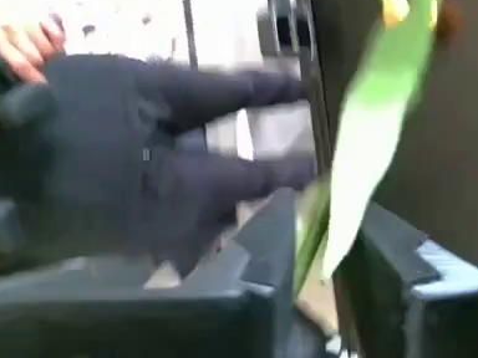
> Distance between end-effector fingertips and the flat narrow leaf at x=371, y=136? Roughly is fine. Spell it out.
One inch
